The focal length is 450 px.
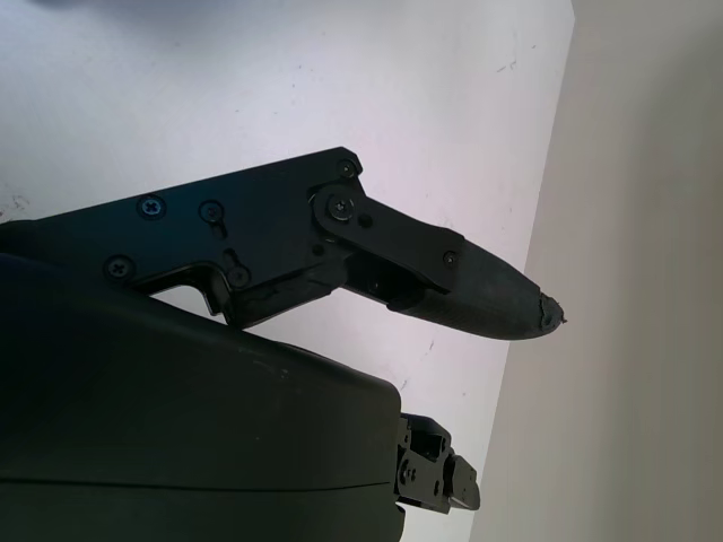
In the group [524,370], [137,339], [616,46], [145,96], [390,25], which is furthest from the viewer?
[616,46]

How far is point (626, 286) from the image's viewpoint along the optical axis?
0.52m

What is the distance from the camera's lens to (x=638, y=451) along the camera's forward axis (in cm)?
45.4

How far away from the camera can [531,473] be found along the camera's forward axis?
491mm

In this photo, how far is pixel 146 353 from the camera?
2.28 inches

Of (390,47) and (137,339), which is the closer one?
(137,339)

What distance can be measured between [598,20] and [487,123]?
1.302 feet

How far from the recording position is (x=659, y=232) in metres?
0.53

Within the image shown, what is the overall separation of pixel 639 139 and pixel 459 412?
17.34 inches

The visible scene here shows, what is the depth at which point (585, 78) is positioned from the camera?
658 millimetres

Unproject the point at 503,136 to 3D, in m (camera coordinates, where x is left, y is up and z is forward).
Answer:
(-0.151, 0.155, 0.504)

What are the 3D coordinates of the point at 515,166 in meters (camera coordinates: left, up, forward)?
(-0.174, 0.127, 0.534)

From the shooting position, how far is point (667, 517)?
0.42 m

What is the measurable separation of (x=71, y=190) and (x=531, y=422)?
499 millimetres

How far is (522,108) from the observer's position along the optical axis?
0.55m

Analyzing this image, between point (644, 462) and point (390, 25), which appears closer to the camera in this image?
point (390, 25)

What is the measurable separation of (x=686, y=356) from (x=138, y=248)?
21.78 inches

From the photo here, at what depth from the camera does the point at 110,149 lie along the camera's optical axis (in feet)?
0.58

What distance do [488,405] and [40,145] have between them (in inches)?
18.30

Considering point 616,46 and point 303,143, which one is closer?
point 303,143

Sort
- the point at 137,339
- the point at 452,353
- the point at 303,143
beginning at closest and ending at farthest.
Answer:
the point at 137,339 < the point at 303,143 < the point at 452,353

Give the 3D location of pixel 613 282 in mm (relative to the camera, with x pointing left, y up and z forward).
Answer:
(-291, -13, 529)

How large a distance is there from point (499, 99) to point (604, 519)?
45.7cm
